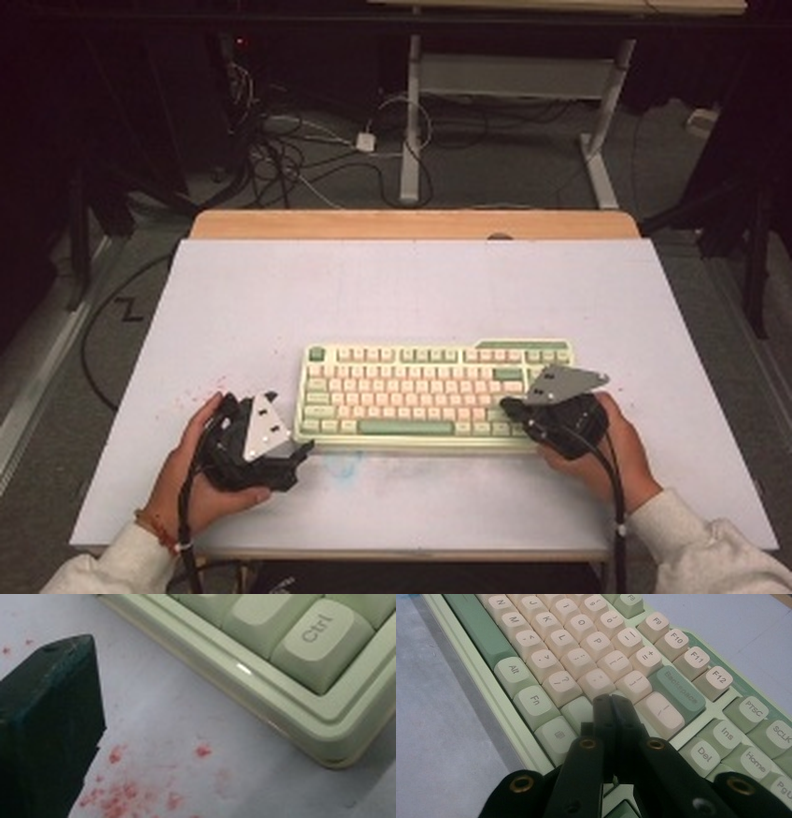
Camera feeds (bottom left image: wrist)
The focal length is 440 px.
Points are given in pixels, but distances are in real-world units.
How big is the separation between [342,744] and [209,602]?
0.054m

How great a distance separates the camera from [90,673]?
102mm

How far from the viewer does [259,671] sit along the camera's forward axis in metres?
0.117

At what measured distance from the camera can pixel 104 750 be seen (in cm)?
15.6

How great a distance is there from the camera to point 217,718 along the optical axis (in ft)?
0.471

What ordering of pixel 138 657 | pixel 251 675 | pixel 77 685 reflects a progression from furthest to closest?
1. pixel 138 657
2. pixel 251 675
3. pixel 77 685

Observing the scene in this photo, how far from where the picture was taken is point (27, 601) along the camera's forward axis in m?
0.207

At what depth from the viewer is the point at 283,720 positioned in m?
0.116

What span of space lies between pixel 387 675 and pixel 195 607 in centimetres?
5.9

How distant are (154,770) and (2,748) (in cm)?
7.5

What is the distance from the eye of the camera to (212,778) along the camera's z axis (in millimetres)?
136

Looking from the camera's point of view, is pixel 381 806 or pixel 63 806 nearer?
pixel 63 806

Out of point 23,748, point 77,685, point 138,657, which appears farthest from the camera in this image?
point 138,657

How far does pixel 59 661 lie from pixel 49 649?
0.033 ft

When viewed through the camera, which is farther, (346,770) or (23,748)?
(346,770)

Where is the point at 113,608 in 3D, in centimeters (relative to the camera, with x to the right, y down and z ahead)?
(-3.4, -3.9, 18.0)

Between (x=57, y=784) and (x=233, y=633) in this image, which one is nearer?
(x=57, y=784)

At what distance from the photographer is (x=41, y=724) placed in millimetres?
81

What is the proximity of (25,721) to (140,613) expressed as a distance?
7.9 centimetres

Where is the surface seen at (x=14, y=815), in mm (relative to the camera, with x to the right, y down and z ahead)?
(-31, 18, 78)

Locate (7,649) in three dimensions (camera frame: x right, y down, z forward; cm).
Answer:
(-8.3, -2.5, 19.8)

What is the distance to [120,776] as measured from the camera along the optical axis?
5.87 inches
